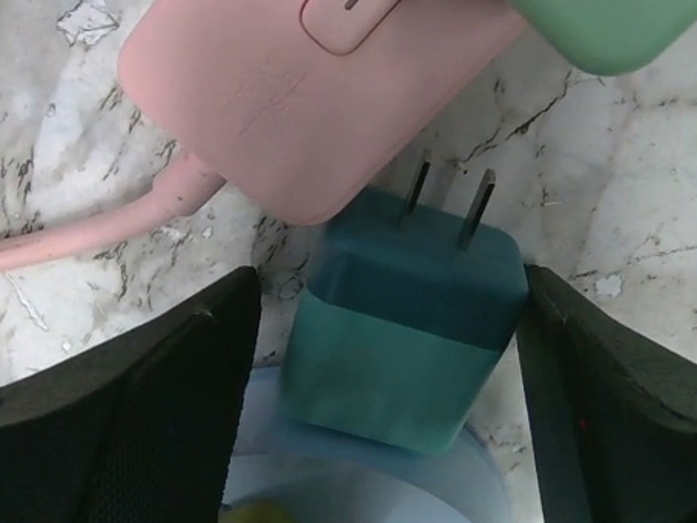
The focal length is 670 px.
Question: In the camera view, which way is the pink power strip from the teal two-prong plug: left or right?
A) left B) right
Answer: A

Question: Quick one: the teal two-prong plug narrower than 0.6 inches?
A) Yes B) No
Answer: B

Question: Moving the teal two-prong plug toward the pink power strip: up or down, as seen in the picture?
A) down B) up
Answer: B

